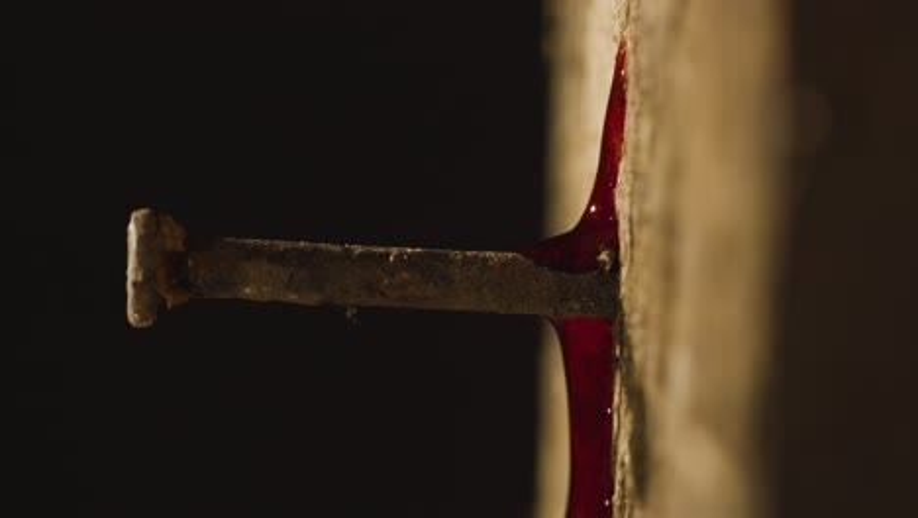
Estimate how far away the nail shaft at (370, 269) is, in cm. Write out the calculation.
Edge pixels: (126, 269), (611, 269)
Real span ≈ 4.9 cm
Span in pixels = 611 − 126 = 485 px
Focal length ≈ 2320 px
Depth = focal length × real span / span in pixels = 2320 × 4.9 / 485 = 23.4 cm
